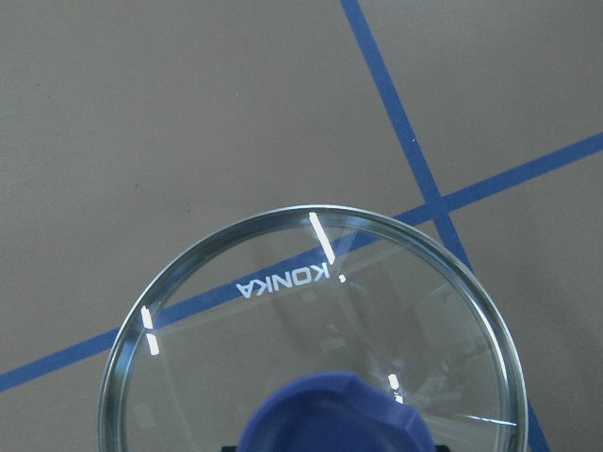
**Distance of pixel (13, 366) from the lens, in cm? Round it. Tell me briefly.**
The estimated depth of pixel (13, 366) from the camera is 27 cm.

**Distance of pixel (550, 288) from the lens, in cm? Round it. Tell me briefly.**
The estimated depth of pixel (550, 288) from the camera is 26 cm.

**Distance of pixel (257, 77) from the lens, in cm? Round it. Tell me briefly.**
The estimated depth of pixel (257, 77) from the camera is 27 cm.

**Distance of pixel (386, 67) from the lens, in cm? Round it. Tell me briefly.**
The estimated depth of pixel (386, 67) from the camera is 27 cm.

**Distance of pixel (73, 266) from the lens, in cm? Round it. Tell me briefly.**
The estimated depth of pixel (73, 266) from the camera is 27 cm.

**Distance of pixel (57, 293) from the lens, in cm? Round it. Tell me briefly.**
The estimated depth of pixel (57, 293) from the camera is 27 cm.

